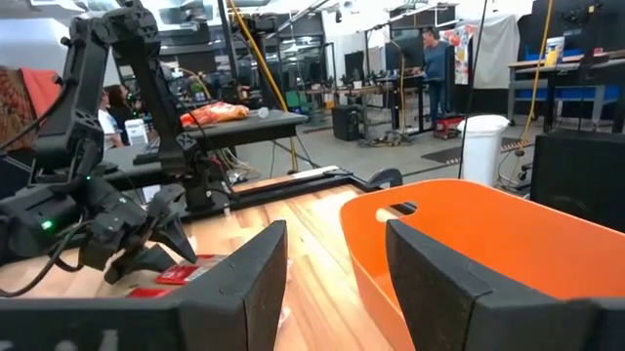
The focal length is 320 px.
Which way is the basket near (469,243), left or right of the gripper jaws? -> Right
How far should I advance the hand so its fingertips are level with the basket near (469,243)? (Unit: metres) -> 0.255 m
